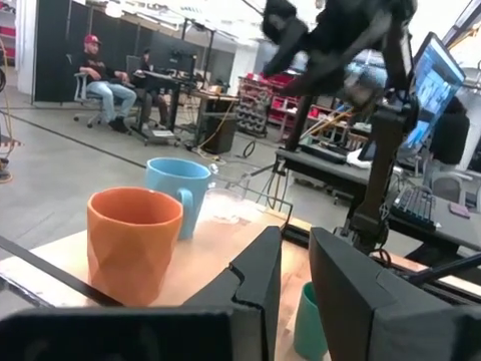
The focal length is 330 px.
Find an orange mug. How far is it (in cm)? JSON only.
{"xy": [135, 215], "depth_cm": 33.7}
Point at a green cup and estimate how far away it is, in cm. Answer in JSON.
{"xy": [309, 340], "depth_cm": 48.1}
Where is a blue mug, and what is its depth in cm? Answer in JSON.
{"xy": [184, 178], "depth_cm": 41.6}
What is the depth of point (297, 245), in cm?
80.5
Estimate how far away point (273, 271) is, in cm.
7.4
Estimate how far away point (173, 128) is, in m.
4.755
